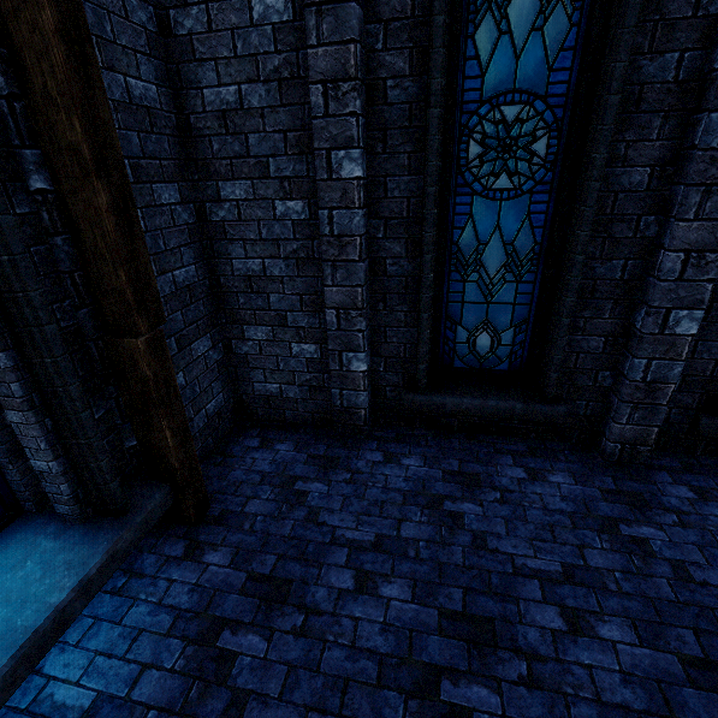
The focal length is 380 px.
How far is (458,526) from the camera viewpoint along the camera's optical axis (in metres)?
3.43

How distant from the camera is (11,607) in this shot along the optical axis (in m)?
2.21

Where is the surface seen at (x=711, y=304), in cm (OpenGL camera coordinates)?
(322, 49, -356)

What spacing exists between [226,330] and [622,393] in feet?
14.0

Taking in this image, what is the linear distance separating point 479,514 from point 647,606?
1.29m

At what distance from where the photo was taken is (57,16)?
6.66 feet

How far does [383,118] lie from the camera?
3.47 m

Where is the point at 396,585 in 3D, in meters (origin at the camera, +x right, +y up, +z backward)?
(0.29, -1.75, -2.94)

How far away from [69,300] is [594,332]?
451 cm

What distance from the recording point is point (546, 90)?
335 cm

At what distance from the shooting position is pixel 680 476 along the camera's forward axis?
391 centimetres

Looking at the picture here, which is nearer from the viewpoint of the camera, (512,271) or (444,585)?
(444,585)

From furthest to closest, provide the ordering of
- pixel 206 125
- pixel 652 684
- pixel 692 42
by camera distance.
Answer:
pixel 206 125 → pixel 692 42 → pixel 652 684

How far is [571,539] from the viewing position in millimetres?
3276

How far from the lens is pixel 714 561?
3061mm

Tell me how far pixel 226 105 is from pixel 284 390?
2947mm

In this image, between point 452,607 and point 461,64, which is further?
point 461,64

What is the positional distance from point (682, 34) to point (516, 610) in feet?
14.3

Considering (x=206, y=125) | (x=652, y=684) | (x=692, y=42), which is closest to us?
(x=652, y=684)

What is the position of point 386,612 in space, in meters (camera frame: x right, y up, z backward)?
(0.20, -1.84, -2.76)

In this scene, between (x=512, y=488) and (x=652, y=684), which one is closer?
(x=652, y=684)

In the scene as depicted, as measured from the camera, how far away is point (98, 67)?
228cm

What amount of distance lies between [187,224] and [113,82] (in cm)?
117
